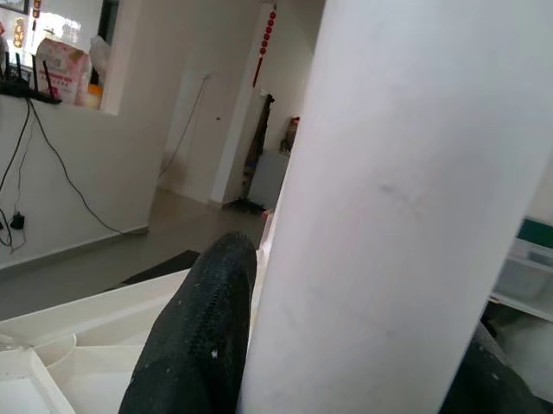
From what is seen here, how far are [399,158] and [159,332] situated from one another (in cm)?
5.3

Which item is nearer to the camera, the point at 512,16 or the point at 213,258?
the point at 512,16

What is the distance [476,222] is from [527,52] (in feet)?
0.09

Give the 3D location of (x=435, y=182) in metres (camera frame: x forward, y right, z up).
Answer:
(0.060, 0.027, 0.004)

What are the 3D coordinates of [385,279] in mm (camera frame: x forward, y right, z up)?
(62, 19, -13)

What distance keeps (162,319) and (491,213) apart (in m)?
0.06

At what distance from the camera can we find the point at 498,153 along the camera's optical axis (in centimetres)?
5.9

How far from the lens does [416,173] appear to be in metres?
0.06

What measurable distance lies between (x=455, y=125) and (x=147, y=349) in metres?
0.07

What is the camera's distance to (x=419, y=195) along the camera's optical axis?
0.06 m

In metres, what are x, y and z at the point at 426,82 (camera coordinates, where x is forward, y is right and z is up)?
(0.058, 0.025, 0.020)

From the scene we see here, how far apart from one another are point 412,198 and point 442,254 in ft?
0.04

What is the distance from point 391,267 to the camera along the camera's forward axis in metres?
0.06

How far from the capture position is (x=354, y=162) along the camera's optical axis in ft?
0.20

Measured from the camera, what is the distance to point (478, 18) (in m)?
0.06

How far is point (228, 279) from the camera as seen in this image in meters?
0.07

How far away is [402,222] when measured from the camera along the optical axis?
0.06 meters

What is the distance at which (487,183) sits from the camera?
0.06 metres
